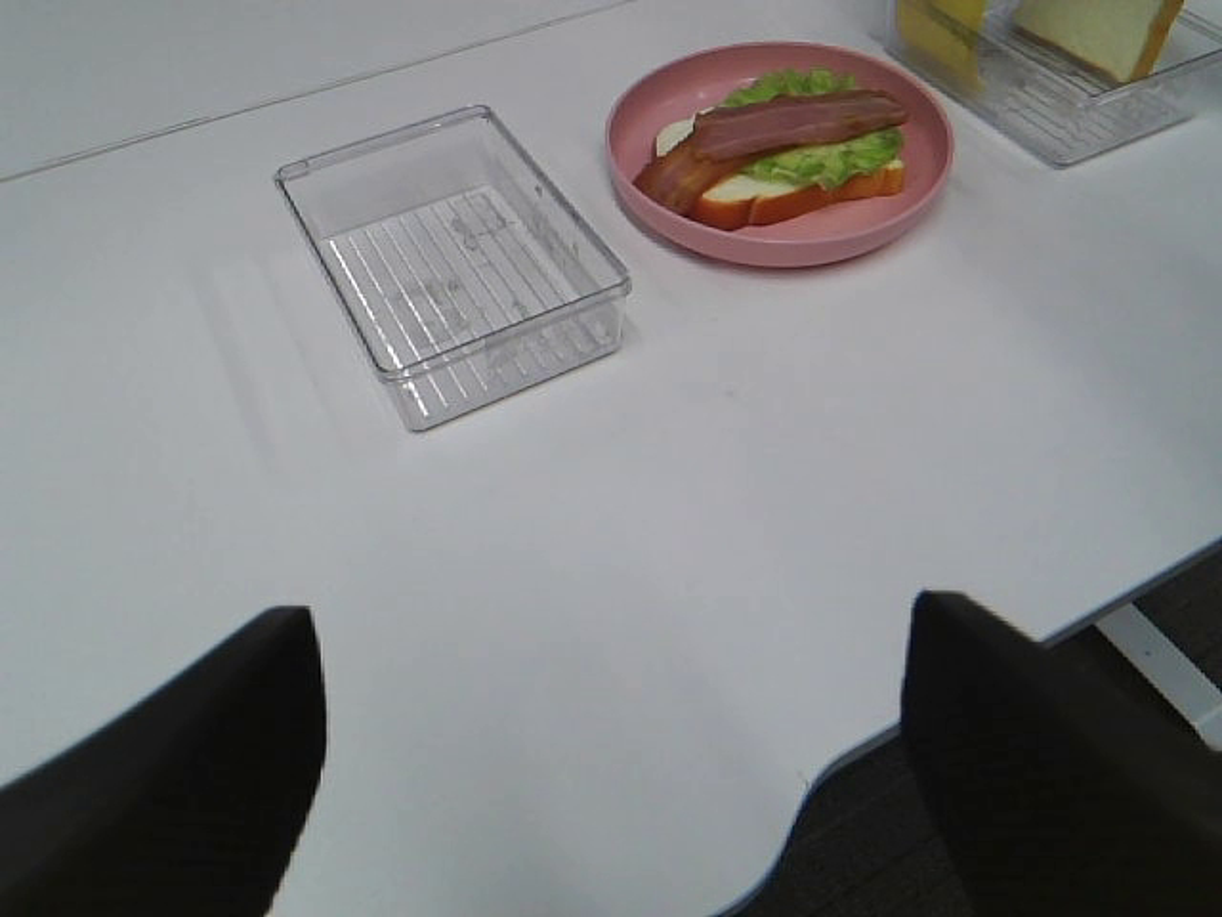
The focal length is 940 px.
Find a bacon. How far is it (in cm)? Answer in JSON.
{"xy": [783, 123], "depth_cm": 56.4}
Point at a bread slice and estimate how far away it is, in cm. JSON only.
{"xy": [739, 201], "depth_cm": 54.6}
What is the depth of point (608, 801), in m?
0.349
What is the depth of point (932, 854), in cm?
102.6
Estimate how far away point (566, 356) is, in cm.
48.4
